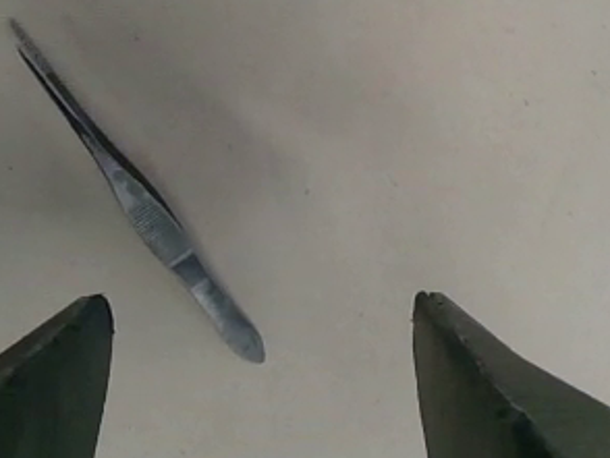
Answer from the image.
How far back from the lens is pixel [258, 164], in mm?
Depth: 179 millimetres.
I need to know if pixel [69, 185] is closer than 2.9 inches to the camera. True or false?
False
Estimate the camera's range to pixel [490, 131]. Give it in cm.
Looks like 19.8 centimetres.
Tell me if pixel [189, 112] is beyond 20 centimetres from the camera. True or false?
False
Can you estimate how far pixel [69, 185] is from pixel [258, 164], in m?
0.041 metres
